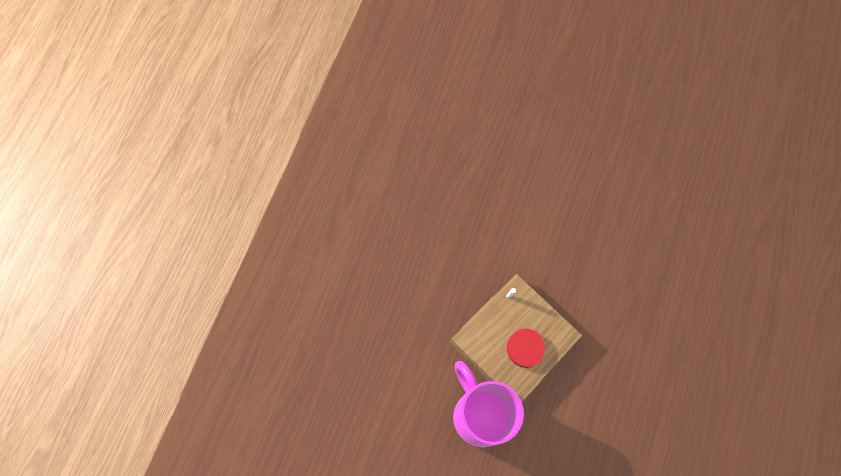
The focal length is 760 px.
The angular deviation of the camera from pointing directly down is 18°.
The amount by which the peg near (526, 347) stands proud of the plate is 11 millimeters.
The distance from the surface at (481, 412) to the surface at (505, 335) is 100 millimeters.
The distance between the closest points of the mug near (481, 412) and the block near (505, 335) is 4 millimeters.
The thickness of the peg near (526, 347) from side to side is 47 millimeters.
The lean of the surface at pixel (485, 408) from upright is 90°.
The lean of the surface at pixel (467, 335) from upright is 90°.
